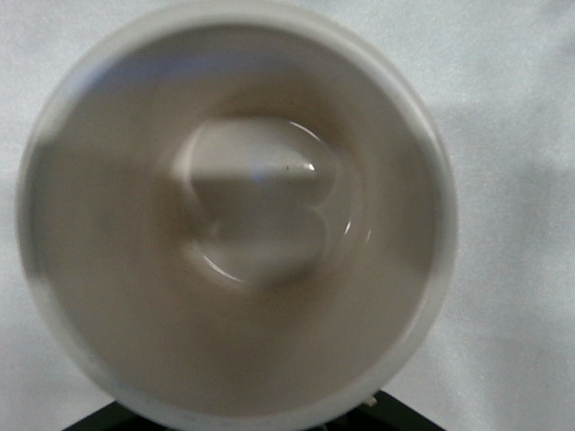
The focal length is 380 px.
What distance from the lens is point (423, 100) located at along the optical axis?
0.509ft

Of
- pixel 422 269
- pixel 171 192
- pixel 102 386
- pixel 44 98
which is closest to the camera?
pixel 102 386

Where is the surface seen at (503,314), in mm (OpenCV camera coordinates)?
(92, 42, 157)

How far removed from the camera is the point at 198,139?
15.2cm

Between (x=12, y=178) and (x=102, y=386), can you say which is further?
(x=12, y=178)

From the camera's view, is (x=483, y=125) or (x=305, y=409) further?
(x=483, y=125)

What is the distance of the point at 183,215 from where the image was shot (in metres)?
0.155

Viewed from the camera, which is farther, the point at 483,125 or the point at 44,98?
the point at 44,98

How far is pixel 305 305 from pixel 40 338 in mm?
141

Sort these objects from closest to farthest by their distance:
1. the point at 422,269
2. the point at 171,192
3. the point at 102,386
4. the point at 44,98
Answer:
the point at 102,386
the point at 422,269
the point at 171,192
the point at 44,98

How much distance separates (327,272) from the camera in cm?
15.5

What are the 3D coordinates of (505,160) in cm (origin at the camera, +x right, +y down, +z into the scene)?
(8.9, -2.3, 15.2)

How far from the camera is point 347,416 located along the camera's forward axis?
109mm

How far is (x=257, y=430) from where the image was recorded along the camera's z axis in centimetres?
7.5

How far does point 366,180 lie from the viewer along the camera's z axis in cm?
14.3

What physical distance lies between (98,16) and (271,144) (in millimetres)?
101

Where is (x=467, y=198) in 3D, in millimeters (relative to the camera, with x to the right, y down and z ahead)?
(75, -7, 156)

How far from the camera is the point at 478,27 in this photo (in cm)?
14.9

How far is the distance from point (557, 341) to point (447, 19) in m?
0.141

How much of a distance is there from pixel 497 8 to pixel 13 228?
0.778 ft

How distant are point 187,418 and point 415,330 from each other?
0.183 feet

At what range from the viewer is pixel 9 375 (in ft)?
0.621

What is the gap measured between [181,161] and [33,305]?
112 mm
